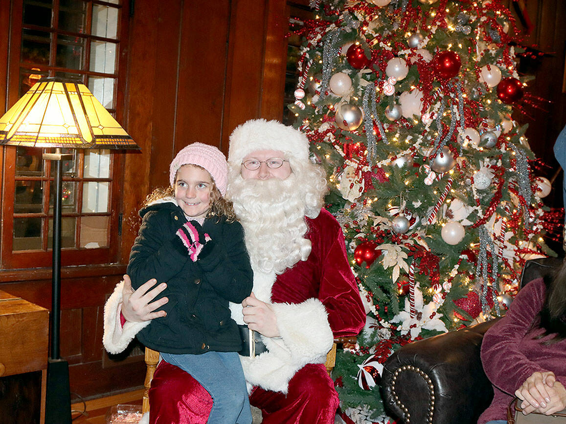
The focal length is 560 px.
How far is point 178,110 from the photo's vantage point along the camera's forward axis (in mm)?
3612

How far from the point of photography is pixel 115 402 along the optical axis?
134 inches

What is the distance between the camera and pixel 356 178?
3486 millimetres

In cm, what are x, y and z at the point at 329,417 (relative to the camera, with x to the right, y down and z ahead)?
(17, 76, 205)

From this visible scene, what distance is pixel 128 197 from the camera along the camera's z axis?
11.4 feet

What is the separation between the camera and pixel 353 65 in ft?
11.4

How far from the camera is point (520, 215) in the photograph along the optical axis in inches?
148

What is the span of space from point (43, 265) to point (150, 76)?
128 centimetres

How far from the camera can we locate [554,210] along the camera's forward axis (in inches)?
192

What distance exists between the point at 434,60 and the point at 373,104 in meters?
0.44

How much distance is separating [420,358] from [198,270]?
2.84ft

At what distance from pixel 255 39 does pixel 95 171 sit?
4.75 ft

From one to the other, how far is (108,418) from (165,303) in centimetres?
130

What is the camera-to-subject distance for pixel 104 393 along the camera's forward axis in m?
3.48

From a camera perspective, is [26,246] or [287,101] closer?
[26,246]

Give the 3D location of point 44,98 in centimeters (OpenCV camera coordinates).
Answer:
(-101, -48, 239)

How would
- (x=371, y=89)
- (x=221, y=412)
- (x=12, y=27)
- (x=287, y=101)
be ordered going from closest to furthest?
(x=221, y=412), (x=12, y=27), (x=371, y=89), (x=287, y=101)

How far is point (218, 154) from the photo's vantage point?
2.25 meters

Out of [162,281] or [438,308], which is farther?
[438,308]

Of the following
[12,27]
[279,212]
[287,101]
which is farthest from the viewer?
[287,101]

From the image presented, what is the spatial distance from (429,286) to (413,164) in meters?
0.75

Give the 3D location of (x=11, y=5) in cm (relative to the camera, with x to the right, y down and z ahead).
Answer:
(-143, -108, 295)
